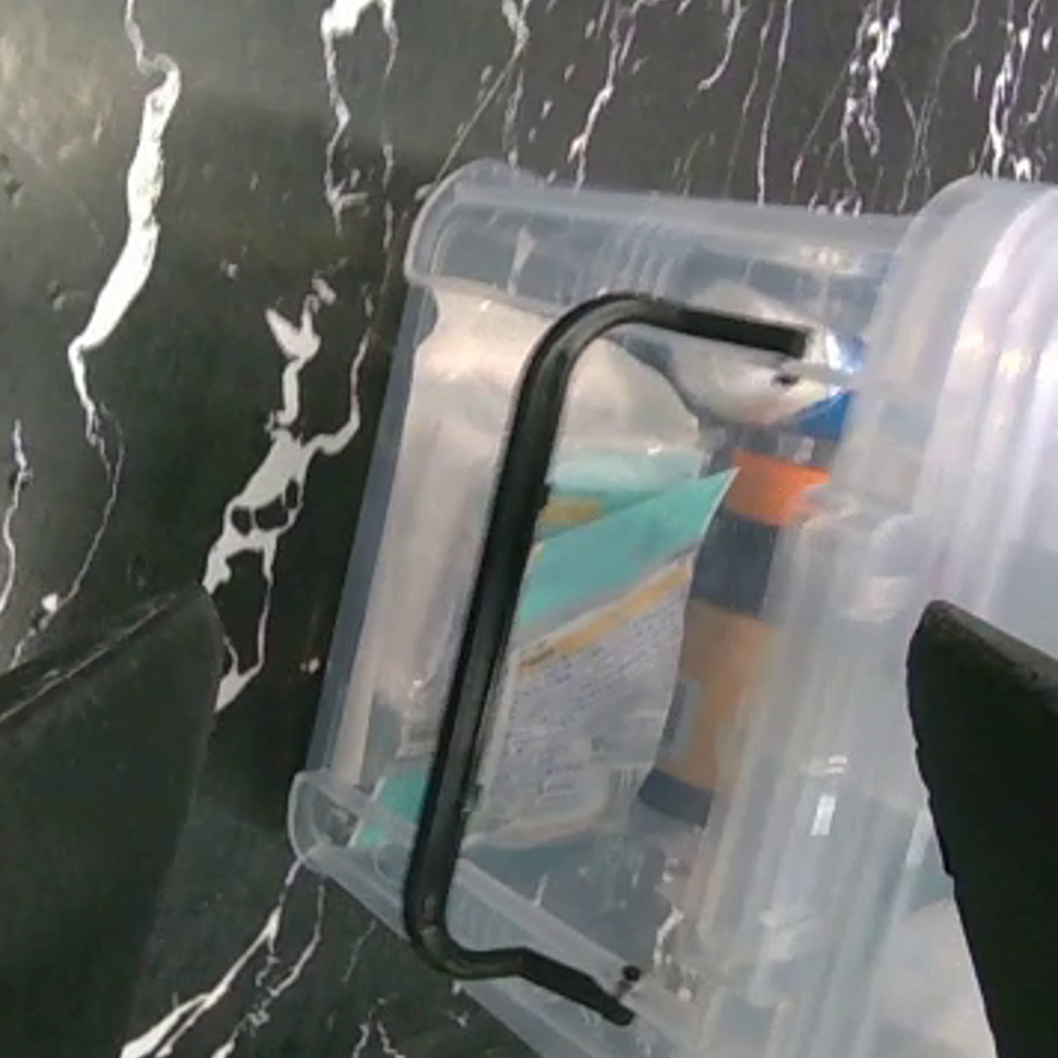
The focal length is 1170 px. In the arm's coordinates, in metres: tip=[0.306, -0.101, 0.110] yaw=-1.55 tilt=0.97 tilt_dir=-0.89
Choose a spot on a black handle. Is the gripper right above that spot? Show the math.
Black handle: at (515, 509)
Where the gripper would land: (169, 463)
Gap right in the picture ≈ 0.012 m
Gap up in the picture ≈ 0.007 m, ignoring height (the point only appears below the landing spot because of the viewpoint)
Picture right, in the arm's axes = (cos(yaw), sin(yaw)) = (cos(-1.55), sin(-1.55)) = (0.021, -1.000)
Picture up, in the arm's axes = (-sin(yaw), cos(yaw)) = (1.000, 0.021)
Move = gap right × picture right + gap up × picture up = 0.012 × (0.021, -1.000) + 0.007 × (1.000, 0.021) = (0.007, -0.012) m
Target = tip + move = (0.306, -0.101) + (0.007, -0.012) = (0.313, -0.113) m
Length of the move = √(0.007² + (-0.012)²) = 0.014 m
Lined up (within 0.02 m)? 0.014 < 0.02, so yes
